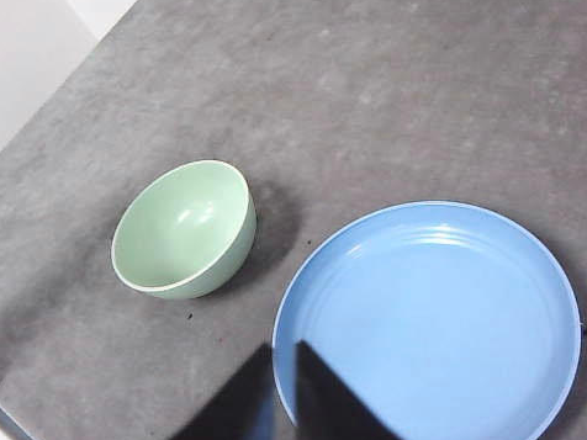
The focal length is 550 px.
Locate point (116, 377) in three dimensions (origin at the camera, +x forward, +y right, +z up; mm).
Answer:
(469, -150, -134)

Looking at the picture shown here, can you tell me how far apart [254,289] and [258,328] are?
0.126 ft

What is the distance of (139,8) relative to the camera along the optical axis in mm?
879

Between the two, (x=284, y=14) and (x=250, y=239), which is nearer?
(x=250, y=239)

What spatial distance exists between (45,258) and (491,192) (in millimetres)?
462

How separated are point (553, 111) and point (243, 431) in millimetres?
441

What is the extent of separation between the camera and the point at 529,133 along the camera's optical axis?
44.7 centimetres

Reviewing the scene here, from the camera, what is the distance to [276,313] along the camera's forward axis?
44.3 centimetres

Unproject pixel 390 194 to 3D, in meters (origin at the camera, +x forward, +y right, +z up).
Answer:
(0.467, 0.081, 0.022)

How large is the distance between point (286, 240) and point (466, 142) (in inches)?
6.77

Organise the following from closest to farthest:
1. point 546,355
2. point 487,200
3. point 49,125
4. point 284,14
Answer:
point 546,355, point 487,200, point 284,14, point 49,125

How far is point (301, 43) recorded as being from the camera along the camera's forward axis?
25.41 inches

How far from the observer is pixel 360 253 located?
43.1 cm

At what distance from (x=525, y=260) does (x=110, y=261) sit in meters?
0.389

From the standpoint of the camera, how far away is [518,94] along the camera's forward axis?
474 mm

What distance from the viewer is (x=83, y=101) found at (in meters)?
0.776

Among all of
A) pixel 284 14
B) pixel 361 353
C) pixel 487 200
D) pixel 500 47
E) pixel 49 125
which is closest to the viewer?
pixel 361 353

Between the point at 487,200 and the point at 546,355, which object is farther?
the point at 487,200

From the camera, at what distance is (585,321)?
351 millimetres

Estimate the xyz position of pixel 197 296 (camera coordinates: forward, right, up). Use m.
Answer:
(0.459, -0.079, -0.064)

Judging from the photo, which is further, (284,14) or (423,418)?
(284,14)

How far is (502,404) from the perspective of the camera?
0.338 m

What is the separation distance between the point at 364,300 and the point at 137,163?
13.78 inches
